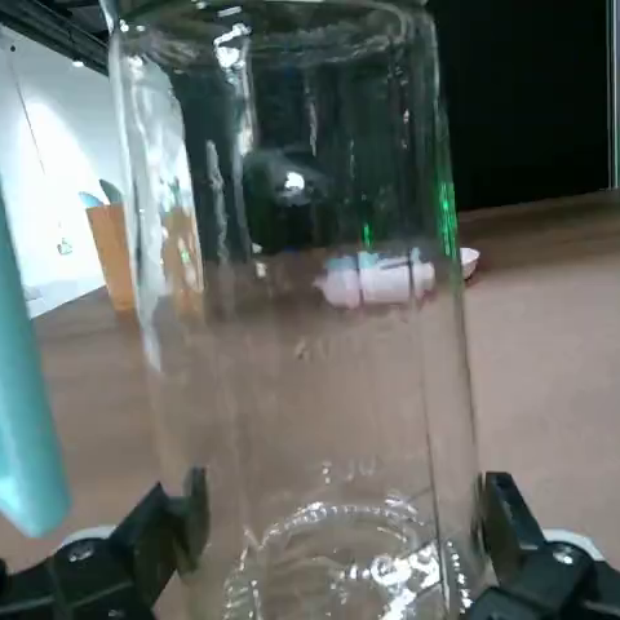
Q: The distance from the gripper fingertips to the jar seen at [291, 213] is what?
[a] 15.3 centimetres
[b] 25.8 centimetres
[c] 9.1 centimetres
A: c
